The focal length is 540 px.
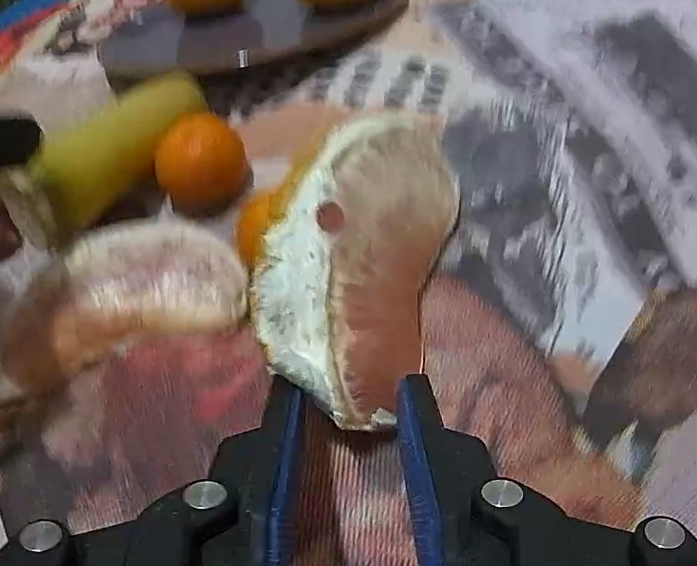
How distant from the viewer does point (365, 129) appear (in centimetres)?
14.7

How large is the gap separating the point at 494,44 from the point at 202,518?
25.5cm

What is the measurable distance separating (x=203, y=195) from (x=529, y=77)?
0.514ft

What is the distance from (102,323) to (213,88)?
16.1cm

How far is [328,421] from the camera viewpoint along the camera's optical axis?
0.14 m

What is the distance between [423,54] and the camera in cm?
25.0

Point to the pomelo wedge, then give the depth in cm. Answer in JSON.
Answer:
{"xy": [357, 260], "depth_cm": 13.1}

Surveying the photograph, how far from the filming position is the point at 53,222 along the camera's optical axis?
0.16 metres

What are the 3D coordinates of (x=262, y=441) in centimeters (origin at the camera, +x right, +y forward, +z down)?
(-1.5, 9.4, 2.9)

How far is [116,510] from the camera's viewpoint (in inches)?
5.03

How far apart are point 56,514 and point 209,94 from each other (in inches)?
8.71

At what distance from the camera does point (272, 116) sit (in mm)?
239

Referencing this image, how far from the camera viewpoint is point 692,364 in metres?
0.15

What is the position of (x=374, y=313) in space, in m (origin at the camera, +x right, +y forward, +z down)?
(0.006, 0.131, 0.007)

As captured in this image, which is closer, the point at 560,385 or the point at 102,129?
the point at 560,385

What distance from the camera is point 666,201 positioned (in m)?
0.19

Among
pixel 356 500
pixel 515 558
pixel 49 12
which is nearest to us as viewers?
pixel 515 558

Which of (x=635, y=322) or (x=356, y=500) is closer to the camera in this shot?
(x=356, y=500)
